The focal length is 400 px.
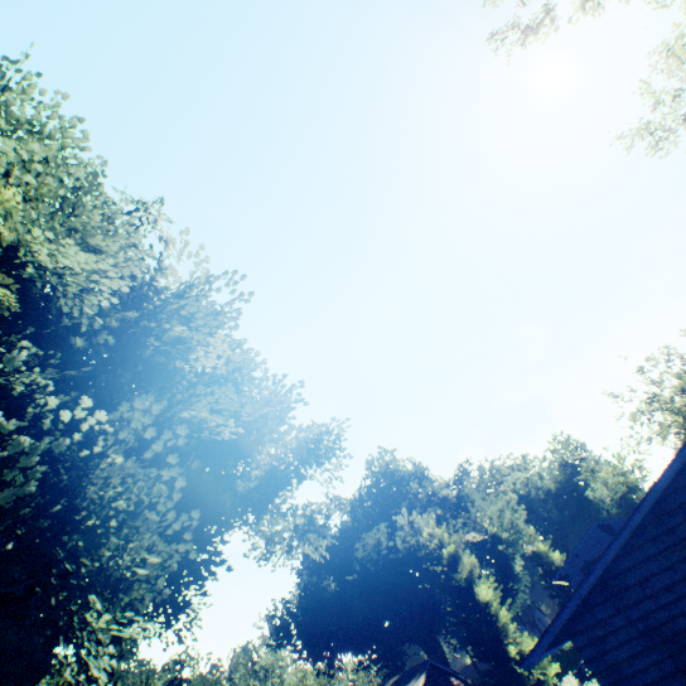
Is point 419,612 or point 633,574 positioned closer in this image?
point 633,574

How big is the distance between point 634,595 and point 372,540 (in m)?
35.7

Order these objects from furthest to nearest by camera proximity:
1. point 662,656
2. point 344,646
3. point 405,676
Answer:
point 344,646 > point 405,676 > point 662,656

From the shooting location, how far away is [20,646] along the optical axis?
17.7 metres

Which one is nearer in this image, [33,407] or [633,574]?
[633,574]

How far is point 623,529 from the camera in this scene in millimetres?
9460

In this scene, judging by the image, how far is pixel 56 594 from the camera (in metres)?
14.8

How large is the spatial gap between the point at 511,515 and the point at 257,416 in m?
31.0

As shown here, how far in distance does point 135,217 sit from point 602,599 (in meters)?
25.9

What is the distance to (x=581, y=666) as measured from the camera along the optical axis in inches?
1715

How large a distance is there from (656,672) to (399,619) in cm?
3910

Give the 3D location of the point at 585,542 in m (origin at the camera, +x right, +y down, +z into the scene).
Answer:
(22.04, 18.31, 36.76)

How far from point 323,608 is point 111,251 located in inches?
1438

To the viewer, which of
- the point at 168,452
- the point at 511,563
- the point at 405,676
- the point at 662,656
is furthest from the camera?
the point at 511,563

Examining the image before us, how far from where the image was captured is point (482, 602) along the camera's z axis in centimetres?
3261

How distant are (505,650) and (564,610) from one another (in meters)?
27.6

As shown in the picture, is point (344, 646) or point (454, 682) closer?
point (454, 682)

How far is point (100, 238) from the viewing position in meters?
20.8

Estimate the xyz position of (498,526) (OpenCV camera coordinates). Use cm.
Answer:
(1662, 1981, 4314)

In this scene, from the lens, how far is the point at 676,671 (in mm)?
8430

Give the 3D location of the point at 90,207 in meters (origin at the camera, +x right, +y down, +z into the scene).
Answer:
(-12.82, -6.80, 20.32)

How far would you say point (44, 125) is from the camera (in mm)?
19090

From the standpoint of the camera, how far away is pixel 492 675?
29.1m
